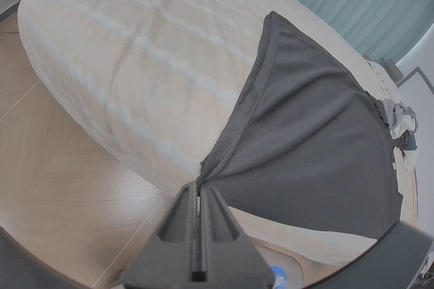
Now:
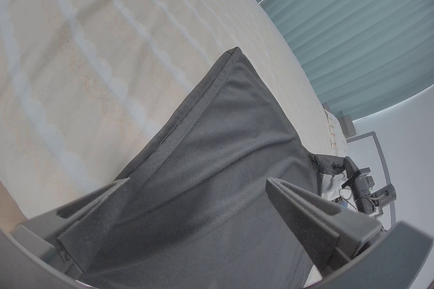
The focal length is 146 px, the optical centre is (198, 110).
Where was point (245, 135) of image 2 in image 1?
[309, 66]
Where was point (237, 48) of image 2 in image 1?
[273, 12]
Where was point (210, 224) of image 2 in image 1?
[317, 125]
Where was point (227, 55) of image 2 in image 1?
[268, 18]
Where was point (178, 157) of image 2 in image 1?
[275, 74]
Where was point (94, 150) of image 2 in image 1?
[220, 73]
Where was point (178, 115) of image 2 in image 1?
[261, 51]
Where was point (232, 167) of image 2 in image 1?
[312, 86]
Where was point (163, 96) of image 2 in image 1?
[245, 43]
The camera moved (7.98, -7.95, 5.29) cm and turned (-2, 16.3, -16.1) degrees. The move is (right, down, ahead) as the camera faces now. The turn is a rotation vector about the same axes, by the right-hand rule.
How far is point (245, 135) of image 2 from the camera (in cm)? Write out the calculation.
Same point in image 1: (309, 66)
Lens distortion: too large to triangulate
Depth: about 22.0 cm
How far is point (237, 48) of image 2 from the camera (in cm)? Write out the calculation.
Same point in image 1: (273, 12)
Lens distortion: too large to triangulate
Depth: about 30.5 cm
